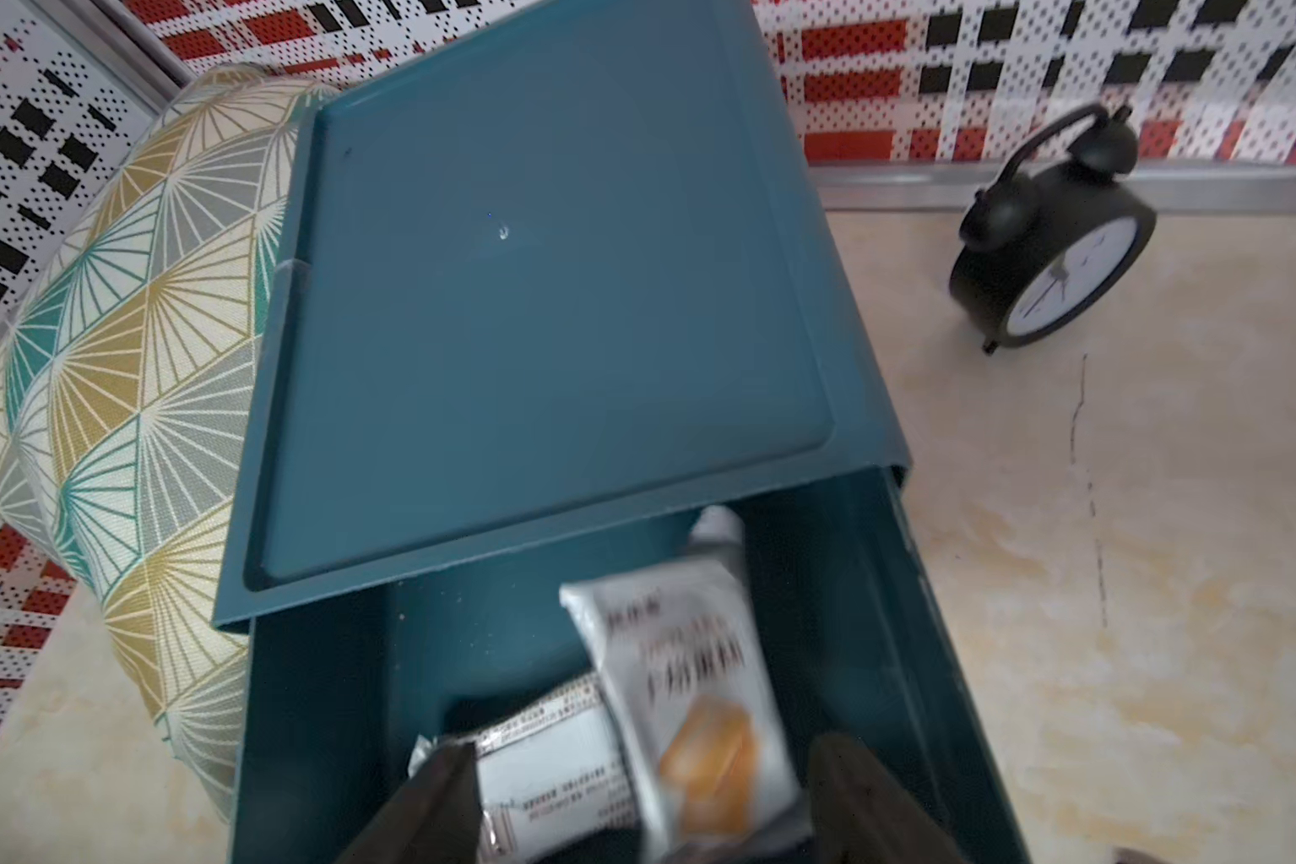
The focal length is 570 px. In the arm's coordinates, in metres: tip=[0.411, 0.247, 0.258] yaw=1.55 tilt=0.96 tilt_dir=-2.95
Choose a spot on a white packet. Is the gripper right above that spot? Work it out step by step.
White packet: pixel (664, 621)
Spot straight below the gripper: (715, 781)
Gap right in the picture: about -0.012 m
Gap up in the picture: about 0.041 m
Picture right, in the arm's axes = (cos(yaw), sin(yaw)) = (cos(1.55), sin(1.55)) = (0.021, 1.000)
Picture up, in the arm's axes = (-sin(yaw), cos(yaw)) = (-1.000, 0.021)
Move = gap right * picture right + gap up * picture up = -0.012 * (0.021, 1.000) + 0.041 * (-1.000, 0.021) = (-0.041, -0.011) m
Goal = tip + move = (0.411, 0.247) + (-0.041, -0.011) = (0.370, 0.236) m
Distance to move = sqrt((-0.041)^2 + (-0.011)^2) = 0.042 m
Lined up (within 0.02 m)? 0.042 >= 0.02, so no
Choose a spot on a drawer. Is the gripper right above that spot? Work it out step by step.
Drawer: pixel (376, 666)
Spot straight below the gripper: (715, 781)
Gap right in the picture: about -0.124 m
Gap up in the picture: about 0.032 m
Picture right, in the arm's axes = (cos(yaw), sin(yaw)) = (cos(1.55), sin(1.55)) = (0.021, 1.000)
Picture up, in the arm's axes = (-sin(yaw), cos(yaw)) = (-1.000, 0.021)
Move = gap right * picture right + gap up * picture up = -0.124 * (0.021, 1.000) + 0.032 * (-1.000, 0.021) = (-0.035, -0.123) m
Goal = tip + move = (0.411, 0.247) + (-0.035, -0.123) = (0.376, 0.124) m
Distance to move = sqrt((-0.035)^2 + (-0.123)^2) = 0.128 m
Lined up (within 0.02 m)? 0.128 >= 0.02, so no
